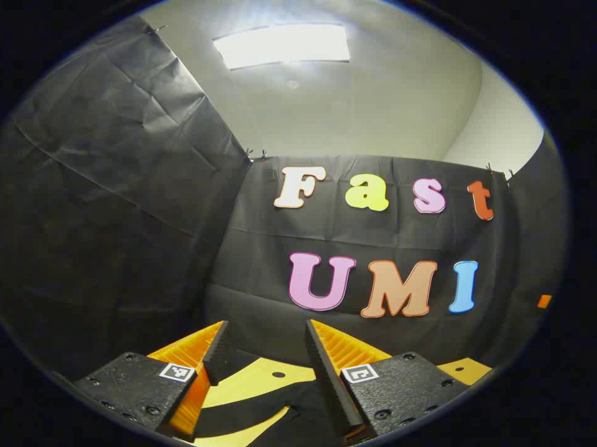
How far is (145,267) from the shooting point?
513mm

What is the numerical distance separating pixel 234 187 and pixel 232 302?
2.568 feet

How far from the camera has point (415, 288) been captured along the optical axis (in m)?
0.718

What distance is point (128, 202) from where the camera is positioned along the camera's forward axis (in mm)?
426

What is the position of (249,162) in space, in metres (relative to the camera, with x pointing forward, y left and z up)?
(1.387, 0.357, 0.528)

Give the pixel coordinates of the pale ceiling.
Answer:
[371,93]

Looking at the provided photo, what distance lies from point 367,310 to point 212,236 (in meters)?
0.863

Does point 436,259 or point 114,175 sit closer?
point 114,175

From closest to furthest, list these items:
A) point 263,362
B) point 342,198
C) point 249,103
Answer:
point 263,362, point 342,198, point 249,103

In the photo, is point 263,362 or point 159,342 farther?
point 263,362

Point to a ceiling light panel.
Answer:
(281, 45)

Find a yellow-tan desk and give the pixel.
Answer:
(253, 379)

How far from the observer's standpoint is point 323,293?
0.832 metres

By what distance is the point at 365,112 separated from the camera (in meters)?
1.733

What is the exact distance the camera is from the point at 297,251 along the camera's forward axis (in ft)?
3.178

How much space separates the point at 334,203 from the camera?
1057 mm

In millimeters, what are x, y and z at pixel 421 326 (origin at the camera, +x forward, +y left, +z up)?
(627, -563, -500)

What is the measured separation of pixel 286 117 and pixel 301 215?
163.5 centimetres

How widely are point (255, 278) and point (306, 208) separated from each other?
1.643 feet

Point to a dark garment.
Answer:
(259, 413)

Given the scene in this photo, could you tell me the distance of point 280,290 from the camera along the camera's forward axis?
0.885m
